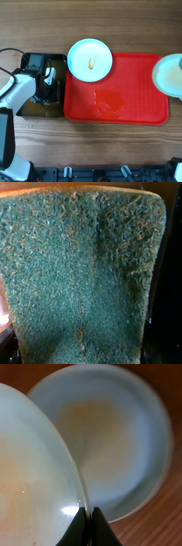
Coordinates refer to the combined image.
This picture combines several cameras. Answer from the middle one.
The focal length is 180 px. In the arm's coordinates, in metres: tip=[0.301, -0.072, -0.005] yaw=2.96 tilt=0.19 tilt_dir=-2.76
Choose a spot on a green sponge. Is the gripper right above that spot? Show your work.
Green sponge: pixel (76, 273)
Going straight down, the gripper lands at: (80, 327)
Error right in the picture ≈ -0.004 m
Error up in the picture ≈ 0.036 m
Picture right, in the arm's axes = (cos(yaw), sin(yaw)) = (cos(2.96), sin(2.96)) = (-0.984, 0.181)
Picture up, in the arm's axes = (-sin(yaw), cos(yaw)) = (-0.181, -0.984)
Move = error right * picture right + error up * picture up = -0.004 * (-0.984, 0.181) + 0.036 * (-0.181, -0.984) = (-0.003, -0.036) m
New position = tip + move = (0.301, -0.072) + (-0.003, -0.036) = (0.298, -0.108) m
Distance to move = sqrt((-0.003)^2 + (-0.036)^2) = 0.036 m
Lined up (within 0.02 m)? 0.036 >= 0.02, so no
